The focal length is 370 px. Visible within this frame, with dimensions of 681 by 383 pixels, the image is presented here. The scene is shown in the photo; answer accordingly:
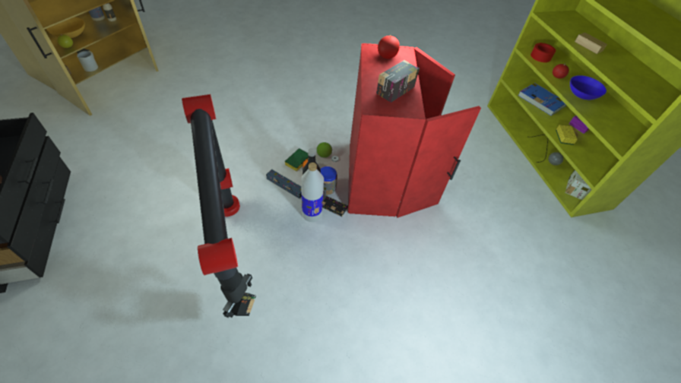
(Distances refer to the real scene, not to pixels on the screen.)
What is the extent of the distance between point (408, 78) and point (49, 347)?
4.897 feet

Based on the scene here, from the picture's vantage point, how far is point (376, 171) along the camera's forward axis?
4.712 ft

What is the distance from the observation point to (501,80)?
2063mm

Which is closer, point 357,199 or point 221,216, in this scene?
point 221,216

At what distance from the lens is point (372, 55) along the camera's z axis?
4.788ft

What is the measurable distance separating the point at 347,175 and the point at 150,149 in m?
0.97

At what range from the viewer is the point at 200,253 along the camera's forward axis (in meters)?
0.93

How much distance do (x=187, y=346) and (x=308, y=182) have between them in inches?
27.86

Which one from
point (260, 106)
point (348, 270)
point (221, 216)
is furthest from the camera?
point (260, 106)

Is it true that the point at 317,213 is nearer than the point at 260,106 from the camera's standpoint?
Yes

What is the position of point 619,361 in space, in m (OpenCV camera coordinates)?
(0.993, 0.604, 1.330)

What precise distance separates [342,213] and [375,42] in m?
1.51

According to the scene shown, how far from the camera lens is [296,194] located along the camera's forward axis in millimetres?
1681

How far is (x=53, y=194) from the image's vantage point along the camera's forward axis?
1.51m

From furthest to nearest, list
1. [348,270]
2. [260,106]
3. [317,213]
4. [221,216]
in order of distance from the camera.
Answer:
[260,106], [317,213], [348,270], [221,216]

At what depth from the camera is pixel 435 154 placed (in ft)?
4.58

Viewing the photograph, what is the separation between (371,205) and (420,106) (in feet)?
1.65

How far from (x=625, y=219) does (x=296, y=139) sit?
1.62 meters

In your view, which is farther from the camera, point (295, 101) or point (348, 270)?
point (295, 101)

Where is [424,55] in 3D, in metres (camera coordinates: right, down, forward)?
(0.333, -0.542, 1.484)

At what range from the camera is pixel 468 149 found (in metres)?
1.97

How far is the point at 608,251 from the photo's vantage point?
5.327ft

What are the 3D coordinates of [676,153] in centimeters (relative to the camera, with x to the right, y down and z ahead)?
(185.4, -20.7, 206.0)
